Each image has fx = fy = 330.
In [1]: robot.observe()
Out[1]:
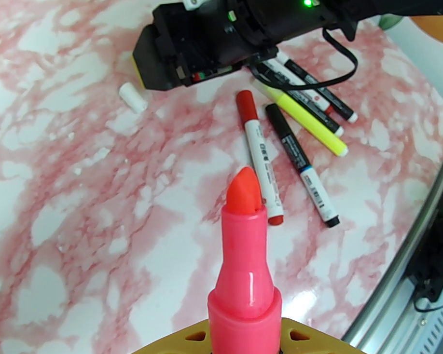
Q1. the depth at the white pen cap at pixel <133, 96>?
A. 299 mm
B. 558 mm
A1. A

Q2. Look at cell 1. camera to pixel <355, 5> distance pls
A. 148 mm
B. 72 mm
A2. A

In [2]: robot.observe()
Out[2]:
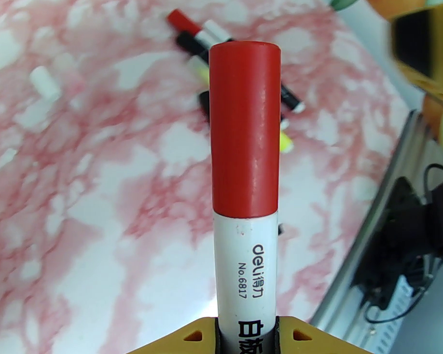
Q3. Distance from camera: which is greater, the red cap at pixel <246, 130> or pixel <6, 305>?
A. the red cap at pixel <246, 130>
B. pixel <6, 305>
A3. B

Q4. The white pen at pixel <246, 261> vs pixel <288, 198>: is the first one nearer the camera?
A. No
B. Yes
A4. B

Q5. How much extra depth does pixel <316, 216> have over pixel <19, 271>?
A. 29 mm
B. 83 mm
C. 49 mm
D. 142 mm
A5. D

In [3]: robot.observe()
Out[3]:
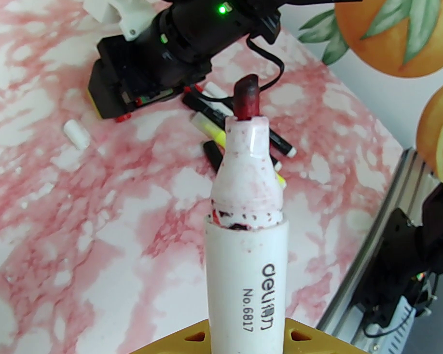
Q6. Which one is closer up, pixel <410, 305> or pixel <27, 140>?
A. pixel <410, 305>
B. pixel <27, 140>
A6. B

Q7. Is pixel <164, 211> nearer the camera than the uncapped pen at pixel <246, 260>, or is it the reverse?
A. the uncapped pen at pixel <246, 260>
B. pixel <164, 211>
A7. A

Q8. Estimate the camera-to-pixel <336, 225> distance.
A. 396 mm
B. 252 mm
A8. A

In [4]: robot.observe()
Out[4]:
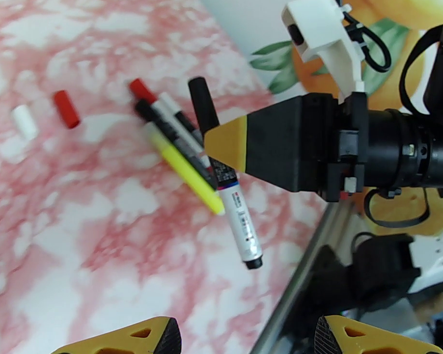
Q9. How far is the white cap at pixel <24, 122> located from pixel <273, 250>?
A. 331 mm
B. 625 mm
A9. A

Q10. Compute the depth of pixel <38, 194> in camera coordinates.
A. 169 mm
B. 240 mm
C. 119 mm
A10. B

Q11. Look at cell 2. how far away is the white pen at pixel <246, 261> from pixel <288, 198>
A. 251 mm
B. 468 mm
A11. A

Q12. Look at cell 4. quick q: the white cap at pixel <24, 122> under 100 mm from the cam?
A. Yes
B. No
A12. B

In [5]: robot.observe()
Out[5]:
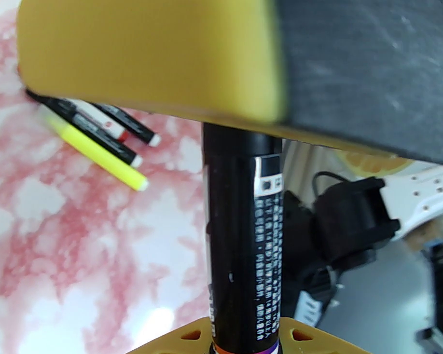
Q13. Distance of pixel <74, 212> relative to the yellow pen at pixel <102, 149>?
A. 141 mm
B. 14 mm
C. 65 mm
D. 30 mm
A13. C

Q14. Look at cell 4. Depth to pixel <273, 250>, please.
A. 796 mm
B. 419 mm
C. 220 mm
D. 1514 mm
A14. B

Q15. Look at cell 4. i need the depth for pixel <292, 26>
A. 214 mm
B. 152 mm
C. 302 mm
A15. A

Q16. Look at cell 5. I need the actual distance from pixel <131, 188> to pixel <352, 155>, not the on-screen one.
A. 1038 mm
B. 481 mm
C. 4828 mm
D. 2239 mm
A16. B

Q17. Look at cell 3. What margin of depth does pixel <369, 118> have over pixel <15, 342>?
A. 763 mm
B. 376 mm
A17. B

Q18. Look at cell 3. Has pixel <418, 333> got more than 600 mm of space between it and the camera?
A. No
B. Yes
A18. A

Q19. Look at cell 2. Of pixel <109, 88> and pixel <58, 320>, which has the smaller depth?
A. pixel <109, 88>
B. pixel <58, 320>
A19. B

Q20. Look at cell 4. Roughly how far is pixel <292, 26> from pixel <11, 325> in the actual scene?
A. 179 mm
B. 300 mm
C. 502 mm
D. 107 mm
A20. B

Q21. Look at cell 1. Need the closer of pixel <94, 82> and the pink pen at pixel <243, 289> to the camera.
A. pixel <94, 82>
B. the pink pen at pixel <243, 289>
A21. B

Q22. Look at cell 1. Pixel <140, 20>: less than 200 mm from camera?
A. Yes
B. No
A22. B

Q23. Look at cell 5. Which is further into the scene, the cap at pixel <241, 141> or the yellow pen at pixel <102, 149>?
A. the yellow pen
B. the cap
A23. A

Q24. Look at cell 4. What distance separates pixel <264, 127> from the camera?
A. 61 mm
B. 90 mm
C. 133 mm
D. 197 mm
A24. D

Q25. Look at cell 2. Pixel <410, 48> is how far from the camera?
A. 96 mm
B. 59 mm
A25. A

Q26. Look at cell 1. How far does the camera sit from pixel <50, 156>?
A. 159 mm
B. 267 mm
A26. B

